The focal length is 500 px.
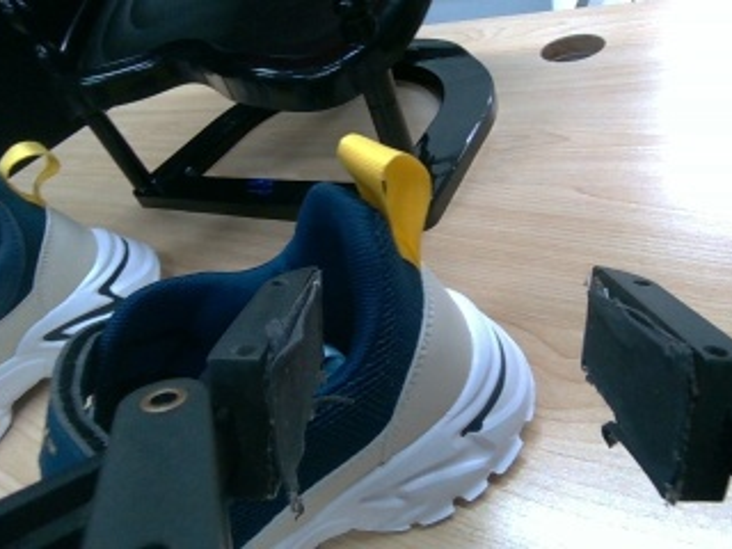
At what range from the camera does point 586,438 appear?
0.171 metres

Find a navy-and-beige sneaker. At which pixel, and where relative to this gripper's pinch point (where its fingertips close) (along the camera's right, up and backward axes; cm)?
(408,344), offset (-0.7, -1.1, -2.4)

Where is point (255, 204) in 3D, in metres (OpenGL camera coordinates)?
(-0.074, 0.047, -0.344)

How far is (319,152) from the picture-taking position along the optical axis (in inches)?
15.36

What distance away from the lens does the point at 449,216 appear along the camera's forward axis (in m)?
0.285

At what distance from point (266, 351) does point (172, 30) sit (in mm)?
301

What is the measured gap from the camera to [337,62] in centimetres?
22.1

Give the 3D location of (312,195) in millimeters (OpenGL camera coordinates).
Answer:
(-15, 23, -149)

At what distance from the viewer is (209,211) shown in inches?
14.77

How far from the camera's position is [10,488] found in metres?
0.248

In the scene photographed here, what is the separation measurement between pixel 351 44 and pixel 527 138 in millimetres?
147

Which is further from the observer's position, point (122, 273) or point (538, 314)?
point (122, 273)

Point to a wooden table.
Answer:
[730,149]

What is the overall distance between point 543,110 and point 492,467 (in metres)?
0.257

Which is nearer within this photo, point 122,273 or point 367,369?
point 367,369

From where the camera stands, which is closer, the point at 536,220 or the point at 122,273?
the point at 536,220

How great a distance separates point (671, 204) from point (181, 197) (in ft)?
1.070

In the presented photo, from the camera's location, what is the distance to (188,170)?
1.368ft

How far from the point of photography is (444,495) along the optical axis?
0.162 m
